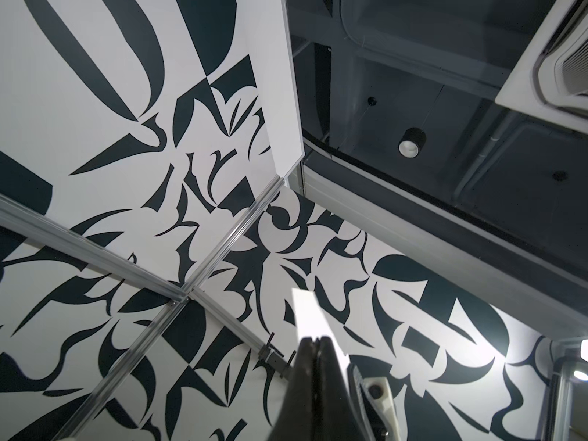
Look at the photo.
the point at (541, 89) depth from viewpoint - 1058mm
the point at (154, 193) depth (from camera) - 595mm
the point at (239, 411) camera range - 699mm
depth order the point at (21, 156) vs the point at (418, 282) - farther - The point at (418, 282)
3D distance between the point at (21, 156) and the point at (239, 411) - 700mm
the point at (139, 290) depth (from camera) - 707mm
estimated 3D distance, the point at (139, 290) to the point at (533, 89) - 1805mm
